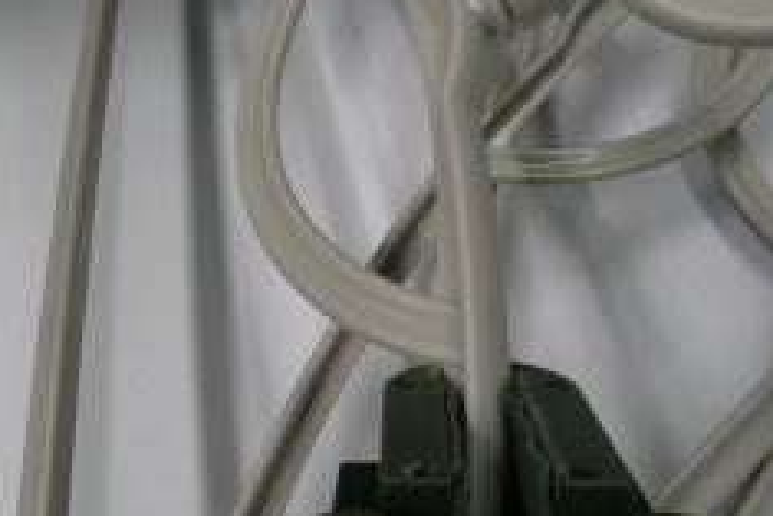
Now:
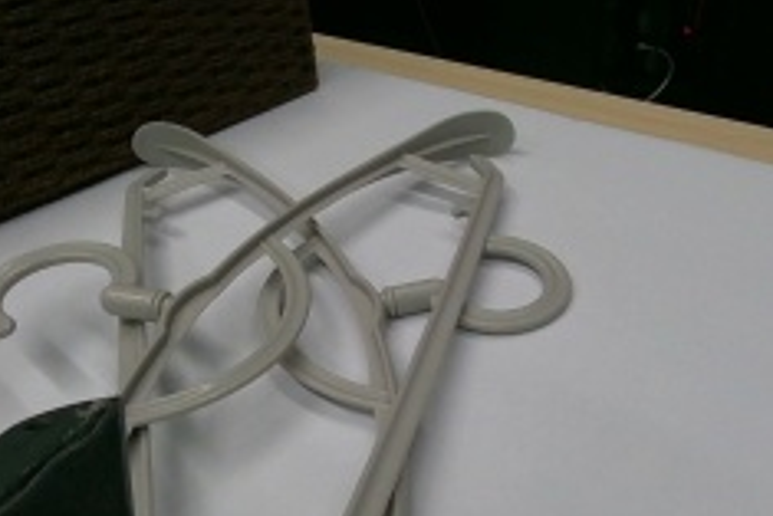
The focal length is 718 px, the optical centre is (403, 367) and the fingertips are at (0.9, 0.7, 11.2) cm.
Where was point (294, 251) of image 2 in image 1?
out of view
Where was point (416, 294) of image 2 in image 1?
out of view
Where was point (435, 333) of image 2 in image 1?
out of view
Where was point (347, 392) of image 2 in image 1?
out of view
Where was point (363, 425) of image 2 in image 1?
out of view
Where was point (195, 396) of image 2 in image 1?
[573, 163]
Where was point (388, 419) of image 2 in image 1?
out of view
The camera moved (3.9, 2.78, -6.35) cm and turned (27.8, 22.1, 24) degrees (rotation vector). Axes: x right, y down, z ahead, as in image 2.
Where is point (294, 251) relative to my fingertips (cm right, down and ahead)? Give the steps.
Same point in image 1: out of view, so can't triangulate
Estimated depth ≈ 33.8 cm
Right of the camera = (x - centre x) · depth / focal length = (294 - 403) · 33.8 / 718 = -5.1 cm
Down from the camera = (y - centre y) · depth / focal length = (251 - 367) · 33.8 / 718 = -5.5 cm
Offset = (right, down, depth) - fingertips = (-5.1, -5.5, 33.8) - (0.9, 0.7, 11.2) = (-6.0, -6.2, 22.6) cm
Would the fingertips close on that exact spot? no
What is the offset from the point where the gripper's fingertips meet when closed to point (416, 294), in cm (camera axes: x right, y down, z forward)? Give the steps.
Same point in image 1: out of view, so can't triangulate
Estimated depth ≈ 30.4 cm
Right of the camera = (x - centre x) · depth / focal length = (416 - 403) · 30.4 / 718 = 0.6 cm
Down from the camera = (y - centre y) · depth / focal length = (294 - 367) · 30.4 / 718 = -3.1 cm
Offset = (right, down, depth) - fingertips = (0.6, -3.1, 30.4) - (0.9, 0.7, 11.2) = (-0.3, -3.8, 19.2) cm
Would the fingertips close on that exact spot? no
